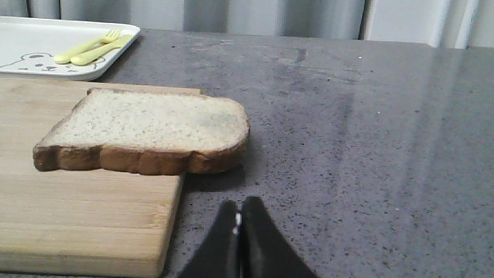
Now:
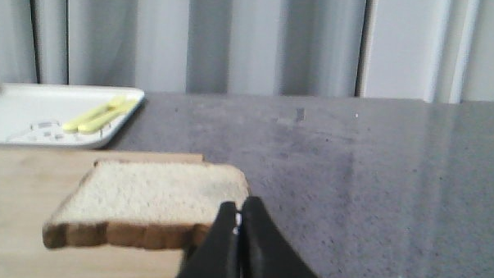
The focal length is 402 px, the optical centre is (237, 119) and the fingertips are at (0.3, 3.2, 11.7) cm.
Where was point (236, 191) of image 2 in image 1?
[234, 123]
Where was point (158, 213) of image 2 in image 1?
[154, 140]
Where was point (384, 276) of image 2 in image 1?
[381, 207]
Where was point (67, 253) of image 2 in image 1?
[59, 175]
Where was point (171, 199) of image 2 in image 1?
[168, 128]
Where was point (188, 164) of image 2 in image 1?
[185, 96]
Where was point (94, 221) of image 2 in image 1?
[87, 146]
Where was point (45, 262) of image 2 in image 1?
[36, 183]
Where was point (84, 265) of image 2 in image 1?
[77, 186]
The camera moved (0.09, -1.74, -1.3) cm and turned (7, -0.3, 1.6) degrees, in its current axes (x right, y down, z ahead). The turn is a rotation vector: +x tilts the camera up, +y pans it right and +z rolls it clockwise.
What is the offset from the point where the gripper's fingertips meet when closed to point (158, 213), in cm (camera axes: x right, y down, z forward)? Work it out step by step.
In image 1: (154, 140)
Lens distortion: small
Corrected for the turn = (154, 140) rotated by (-7, 0.3, -1.6) degrees = (156, 192)
Disparity in y = 192 - 213 = -21 px
Pixels from centre = 192 - 119 = 73 px
Depth = (focal length * move down - pixels from centre * move ahead) / disparity = (402 * (-1.74) - 73 * (-1.3)) / (-21) = (-699.48 - (-94.9)) / (-21) = -604.58 / (-21) = 28.8 cm
Right of the camera = (x - centre x) * depth / focal length = (158 - 237) * 28.8 / 402 = -5.7 cm
Down from the camera = (y - centre y) * depth / focal length = (213 - 119) * 28.8 / 402 = 6.7 cm
From the fingertips = (right, down, depth) - fingertips = (-5.7, 6.7, 28.8) - (0.3, 3.2, 11.7) = (-6.0, 3.5, 17.1) cm
Is that point where the fingertips would close? no
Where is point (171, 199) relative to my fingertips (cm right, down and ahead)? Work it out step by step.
In image 1: (168, 128)
Lens distortion: small
Corrected for the turn = (168, 128) rotated by (-7, 0.3, -1.6) degrees = (170, 179)
Disparity in y = 179 - 199 = -20 px
Pixels from centre = 179 - 119 = 60 px
Depth = (focal length * move down - pixels from centre * move ahead) / disparity = (402 * (-1.74) - 60 * (-1.3)) / (-20) = (-699.48 - (-78)) / (-20) = -621.48 / (-20) = 31.1 cm
Right of the camera = (x - centre x) * depth / focal length = (171 - 237) * 31.1 / 402 = -5.1 cm
Down from the camera = (y - centre y) * depth / focal length = (199 - 119) * 31.1 / 402 = 6.2 cm
From the fingertips = (right, down, depth) - fingertips = (-5.1, 6.2, 31.1) - (0.3, 3.2, 11.7) = (-5.4, 3.0, 19.4) cm
Is that point where the fingertips would close? no
